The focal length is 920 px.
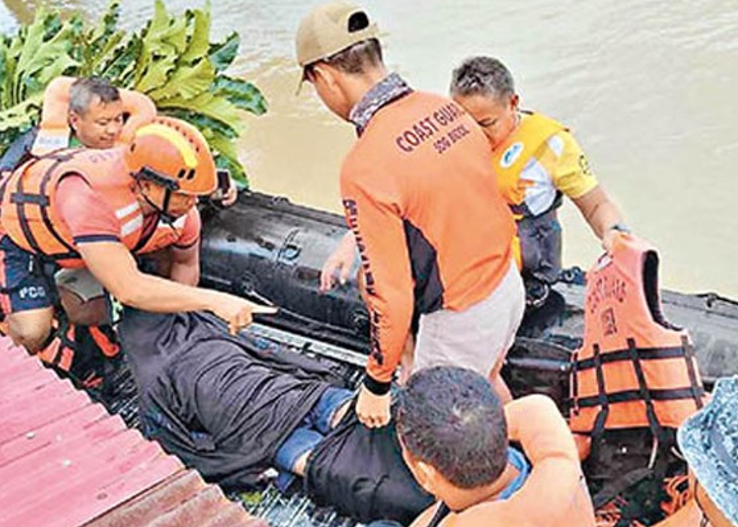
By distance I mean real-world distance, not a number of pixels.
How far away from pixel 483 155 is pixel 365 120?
0.41 meters

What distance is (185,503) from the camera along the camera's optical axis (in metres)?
2.18

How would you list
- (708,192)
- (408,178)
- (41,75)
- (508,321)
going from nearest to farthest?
(408,178) → (508,321) → (41,75) → (708,192)

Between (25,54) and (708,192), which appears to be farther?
(708,192)

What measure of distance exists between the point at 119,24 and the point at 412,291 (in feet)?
37.7

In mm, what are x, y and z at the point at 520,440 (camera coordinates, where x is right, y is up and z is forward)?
(383, -446, 2325)

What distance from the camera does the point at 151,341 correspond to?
379 centimetres

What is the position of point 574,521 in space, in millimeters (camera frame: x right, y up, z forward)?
(455, -568, 2036)

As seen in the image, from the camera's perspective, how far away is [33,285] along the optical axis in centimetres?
417

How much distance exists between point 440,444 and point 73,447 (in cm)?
99

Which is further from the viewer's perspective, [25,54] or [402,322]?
[25,54]

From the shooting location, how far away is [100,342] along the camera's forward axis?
4442mm

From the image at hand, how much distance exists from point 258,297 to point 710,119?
562 cm

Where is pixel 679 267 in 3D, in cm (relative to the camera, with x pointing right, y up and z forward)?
(236, -3, 703)

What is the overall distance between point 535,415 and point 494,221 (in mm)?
792

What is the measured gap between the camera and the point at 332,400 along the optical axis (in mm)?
3565

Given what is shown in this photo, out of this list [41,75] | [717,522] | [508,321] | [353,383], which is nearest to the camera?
[717,522]

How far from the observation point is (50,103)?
485 centimetres

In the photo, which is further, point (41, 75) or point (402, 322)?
point (41, 75)

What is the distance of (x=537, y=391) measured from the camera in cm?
375

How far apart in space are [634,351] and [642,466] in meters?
0.39

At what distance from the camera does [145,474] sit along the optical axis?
7.44 feet

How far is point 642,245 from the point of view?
324 centimetres
